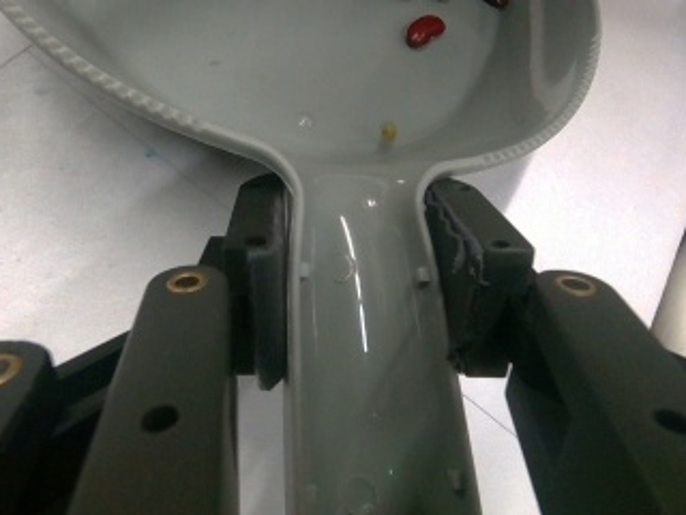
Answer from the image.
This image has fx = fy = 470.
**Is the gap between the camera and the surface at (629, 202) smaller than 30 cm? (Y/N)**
Y.

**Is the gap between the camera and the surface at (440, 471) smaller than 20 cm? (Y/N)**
Y.

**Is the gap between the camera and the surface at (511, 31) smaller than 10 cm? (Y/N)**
N.

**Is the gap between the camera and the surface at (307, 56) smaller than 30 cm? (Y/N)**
Y.

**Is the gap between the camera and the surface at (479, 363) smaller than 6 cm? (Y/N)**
N.

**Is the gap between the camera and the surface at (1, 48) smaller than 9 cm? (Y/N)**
N.

